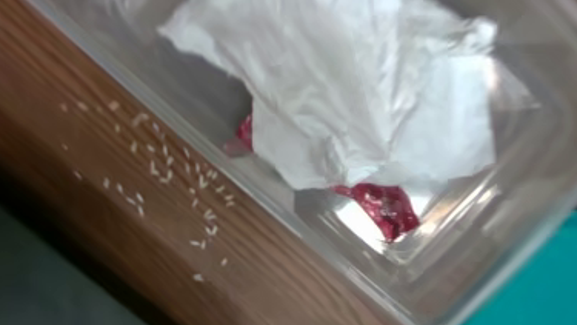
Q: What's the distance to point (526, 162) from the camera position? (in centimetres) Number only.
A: 34.8
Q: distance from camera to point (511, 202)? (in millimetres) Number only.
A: 348
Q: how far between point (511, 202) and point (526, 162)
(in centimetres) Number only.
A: 3.1
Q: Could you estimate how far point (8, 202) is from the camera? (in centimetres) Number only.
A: 36.9
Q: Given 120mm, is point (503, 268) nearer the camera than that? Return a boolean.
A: False
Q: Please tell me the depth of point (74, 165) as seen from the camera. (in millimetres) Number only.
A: 366
